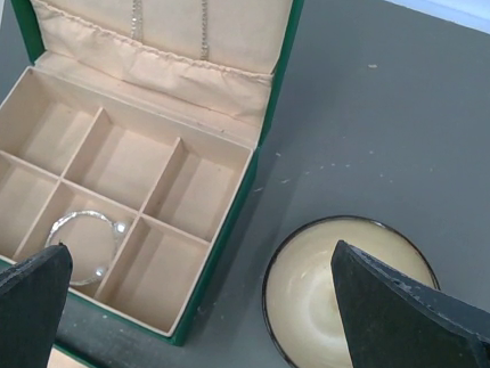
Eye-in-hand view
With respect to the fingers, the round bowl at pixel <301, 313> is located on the right.
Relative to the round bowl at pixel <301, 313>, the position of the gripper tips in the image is higher.
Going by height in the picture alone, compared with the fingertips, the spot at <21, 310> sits lower.
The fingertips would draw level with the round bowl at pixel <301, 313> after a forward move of 8.1 cm.
